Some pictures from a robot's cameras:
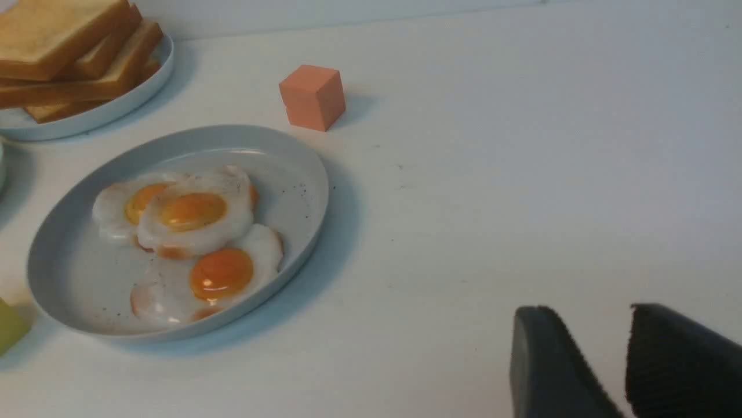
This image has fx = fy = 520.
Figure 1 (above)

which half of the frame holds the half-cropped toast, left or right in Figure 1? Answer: Left
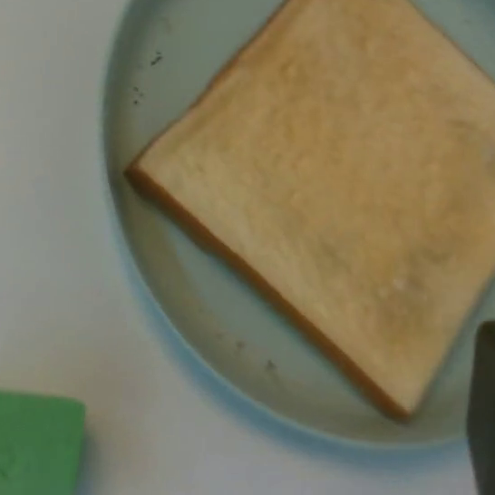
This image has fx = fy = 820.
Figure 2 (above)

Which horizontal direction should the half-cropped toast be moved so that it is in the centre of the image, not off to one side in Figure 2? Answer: Left
